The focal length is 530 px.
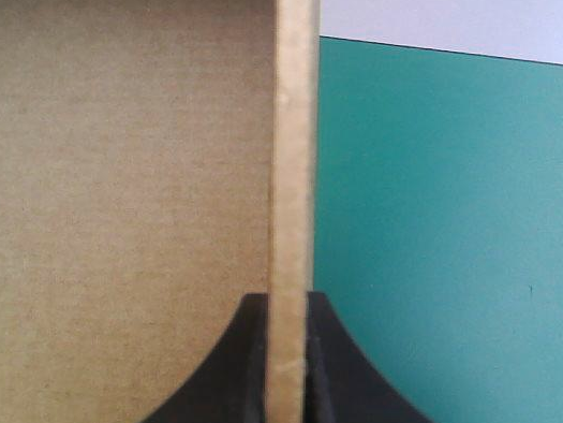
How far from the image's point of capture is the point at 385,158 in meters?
0.492

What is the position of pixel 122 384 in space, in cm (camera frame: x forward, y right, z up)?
(17.4, -5.1, -5.6)

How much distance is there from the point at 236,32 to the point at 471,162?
1.129ft

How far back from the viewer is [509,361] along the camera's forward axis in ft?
1.248

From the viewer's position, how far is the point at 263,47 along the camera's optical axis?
16.9 cm

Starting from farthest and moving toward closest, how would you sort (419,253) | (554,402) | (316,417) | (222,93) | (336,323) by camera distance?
(419,253) → (554,402) → (222,93) → (336,323) → (316,417)

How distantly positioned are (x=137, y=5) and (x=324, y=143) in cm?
36.5

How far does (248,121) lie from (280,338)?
97mm

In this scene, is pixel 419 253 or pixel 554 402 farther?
pixel 419 253

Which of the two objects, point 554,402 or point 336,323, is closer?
point 336,323

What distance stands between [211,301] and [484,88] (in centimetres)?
40.9

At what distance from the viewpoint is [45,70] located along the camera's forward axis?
174mm

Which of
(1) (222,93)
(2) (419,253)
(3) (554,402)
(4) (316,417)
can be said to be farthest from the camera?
(2) (419,253)

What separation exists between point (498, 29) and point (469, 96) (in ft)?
0.259

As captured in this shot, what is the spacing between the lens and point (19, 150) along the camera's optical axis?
17.4cm

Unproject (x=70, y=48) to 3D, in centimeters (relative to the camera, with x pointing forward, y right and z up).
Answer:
(17.3, -6.9, 5.3)

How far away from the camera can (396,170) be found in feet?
1.584

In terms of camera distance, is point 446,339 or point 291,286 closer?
point 291,286

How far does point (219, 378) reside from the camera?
0.274 ft

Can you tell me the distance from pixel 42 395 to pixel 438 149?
0.391 m

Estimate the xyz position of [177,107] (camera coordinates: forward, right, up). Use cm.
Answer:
(17.1, -3.4, 3.4)

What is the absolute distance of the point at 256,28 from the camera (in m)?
0.169

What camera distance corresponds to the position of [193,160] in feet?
0.563
